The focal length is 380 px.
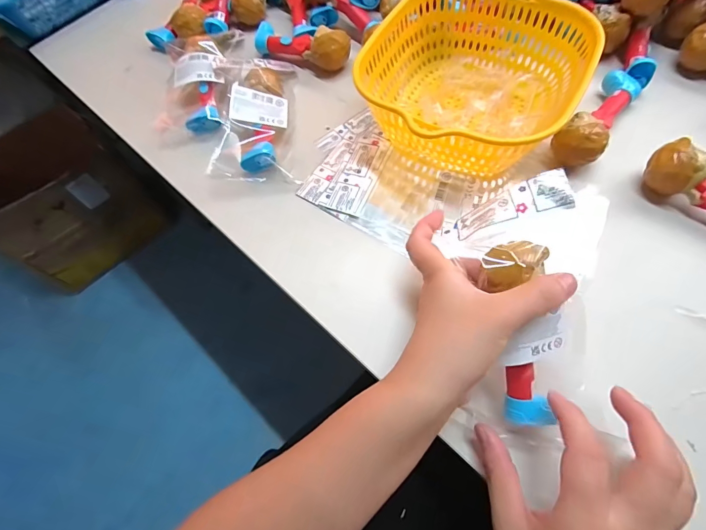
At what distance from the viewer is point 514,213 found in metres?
0.26

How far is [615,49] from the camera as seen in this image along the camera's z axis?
1.382ft

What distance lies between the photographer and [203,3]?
526mm

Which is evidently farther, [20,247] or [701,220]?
[20,247]

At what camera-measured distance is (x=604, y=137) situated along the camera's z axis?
0.34 m

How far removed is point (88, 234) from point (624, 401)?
4.317 ft

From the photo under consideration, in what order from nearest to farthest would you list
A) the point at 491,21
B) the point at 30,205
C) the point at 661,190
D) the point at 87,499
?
1. the point at 661,190
2. the point at 491,21
3. the point at 30,205
4. the point at 87,499

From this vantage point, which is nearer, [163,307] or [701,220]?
[701,220]

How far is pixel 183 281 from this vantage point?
128.4 centimetres

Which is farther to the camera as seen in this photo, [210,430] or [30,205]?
[210,430]

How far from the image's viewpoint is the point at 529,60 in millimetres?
409

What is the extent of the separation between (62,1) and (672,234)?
84.1cm

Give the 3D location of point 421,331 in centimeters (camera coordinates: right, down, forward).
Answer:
(4.4, 4.2, 24.2)

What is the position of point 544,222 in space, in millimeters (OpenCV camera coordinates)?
(189, -42, 374)

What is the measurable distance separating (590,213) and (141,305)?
134.4 centimetres

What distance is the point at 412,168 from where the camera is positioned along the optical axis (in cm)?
40.0

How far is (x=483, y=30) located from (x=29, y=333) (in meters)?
1.48

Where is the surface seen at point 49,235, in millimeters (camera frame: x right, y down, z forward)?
(-841, -83, 1048)

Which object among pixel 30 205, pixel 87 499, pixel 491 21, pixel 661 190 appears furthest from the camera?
pixel 87 499

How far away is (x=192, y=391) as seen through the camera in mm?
1292

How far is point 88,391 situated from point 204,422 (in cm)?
38.2

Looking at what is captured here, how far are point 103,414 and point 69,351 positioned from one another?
23.4cm

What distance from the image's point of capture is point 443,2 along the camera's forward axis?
1.344ft
